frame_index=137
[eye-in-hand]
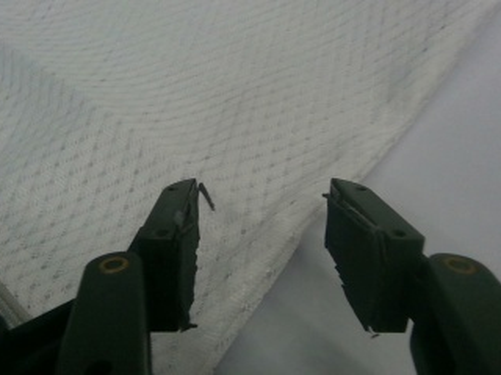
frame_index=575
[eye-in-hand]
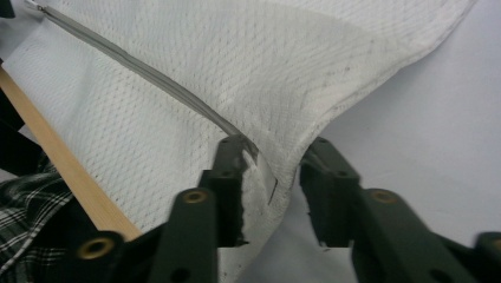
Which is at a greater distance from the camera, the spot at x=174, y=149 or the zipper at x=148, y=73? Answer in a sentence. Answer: Of the two, the spot at x=174, y=149 and the zipper at x=148, y=73, the farther is the zipper at x=148, y=73.
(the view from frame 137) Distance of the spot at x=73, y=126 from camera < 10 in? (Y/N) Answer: Y
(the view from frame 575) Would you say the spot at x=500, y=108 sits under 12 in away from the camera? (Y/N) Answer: Y
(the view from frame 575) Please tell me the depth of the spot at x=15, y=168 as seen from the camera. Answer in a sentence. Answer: The spot at x=15, y=168 is at a depth of 13.5 in.
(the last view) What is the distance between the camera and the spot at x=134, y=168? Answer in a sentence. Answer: The estimated depth of the spot at x=134, y=168 from the camera is 7.2 in.
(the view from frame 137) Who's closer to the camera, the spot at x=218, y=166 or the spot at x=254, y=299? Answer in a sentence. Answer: In the comparison between the spot at x=218, y=166 and the spot at x=254, y=299, the closer to the camera is the spot at x=254, y=299.
